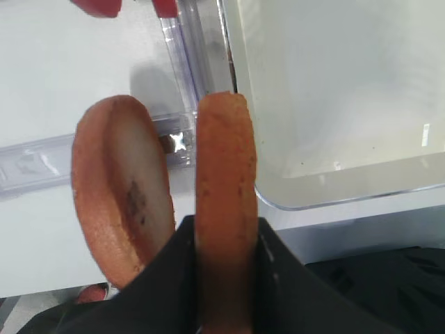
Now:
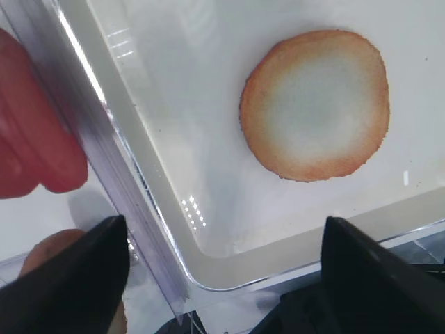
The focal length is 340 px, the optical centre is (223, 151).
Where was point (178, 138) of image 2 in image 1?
[271, 11]
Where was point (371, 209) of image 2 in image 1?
out of view
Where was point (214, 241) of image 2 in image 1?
[281, 156]
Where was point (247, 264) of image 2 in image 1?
[316, 187]
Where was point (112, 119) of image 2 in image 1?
out of view
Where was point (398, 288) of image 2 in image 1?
on the gripper
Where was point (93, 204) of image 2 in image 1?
[157, 83]
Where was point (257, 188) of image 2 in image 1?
[347, 96]
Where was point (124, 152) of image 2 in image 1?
[206, 20]
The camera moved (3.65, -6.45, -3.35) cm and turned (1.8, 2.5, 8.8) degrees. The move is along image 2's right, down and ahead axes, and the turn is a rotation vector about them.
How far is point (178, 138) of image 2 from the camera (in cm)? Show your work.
Same point in image 1: (271, 11)
Lens distortion: small
With the camera's turn undone = (271, 11) rotated by (-1.8, -2.5, -8.8) degrees = (235, 19)
Disparity in y = 19 - 138 = -119 px
Pixels from centre = 19 - 151 = -132 px
Depth = (focal length · move down - pixels from centre · move ahead) / disparity = (340 · (-6.45) - (-132) · (-3.35)) / (-119) = (-2193 - 442.2) / (-119) = -2635.2 / (-119) = 22.1 cm
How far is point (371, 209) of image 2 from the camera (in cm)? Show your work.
Same point in image 1: out of view, so can't triangulate
Depth ≈ 26.3 cm
